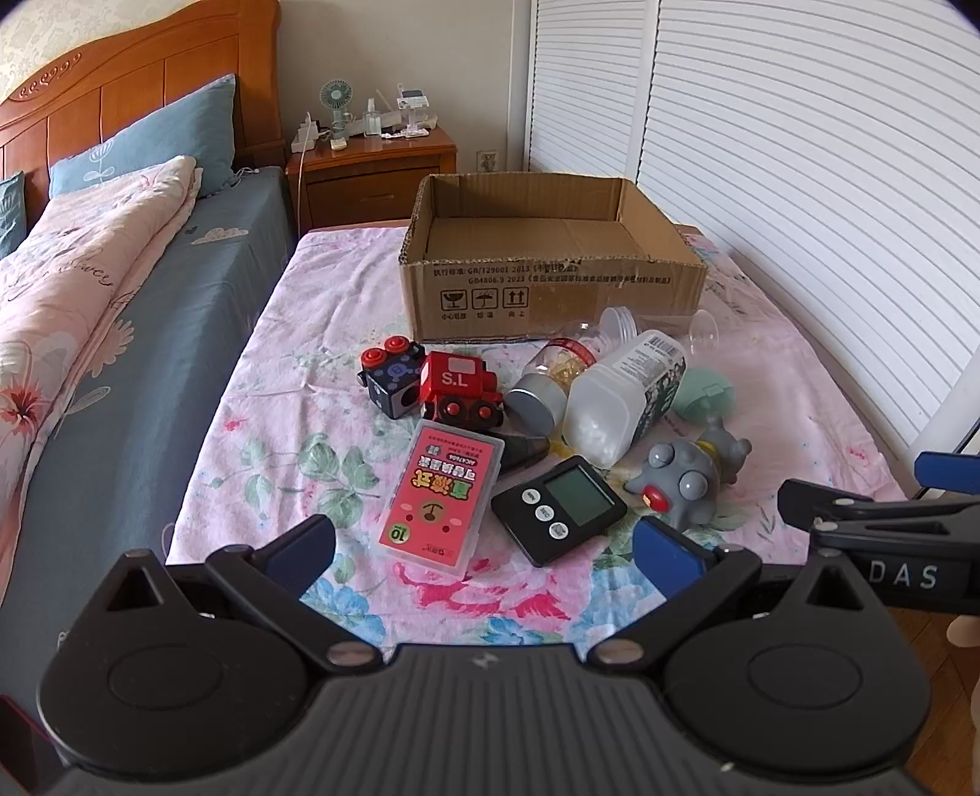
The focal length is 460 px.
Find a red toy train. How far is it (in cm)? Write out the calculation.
Location: (460, 396)
Edges: (421, 385), (502, 397)
Apparent size = sqrt((502 - 421)^2 + (397 - 385)^2) = 82 px
Actual size ≈ 5.3 cm
Distance from the camera = focal length * actual size / apparent size = 460 * 5.3 / 82 = 29.7 cm
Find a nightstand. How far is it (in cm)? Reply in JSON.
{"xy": [369, 180], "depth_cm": 110.4}
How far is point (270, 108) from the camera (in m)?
1.01
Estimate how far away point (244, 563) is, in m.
0.08
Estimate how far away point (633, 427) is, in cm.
26.5
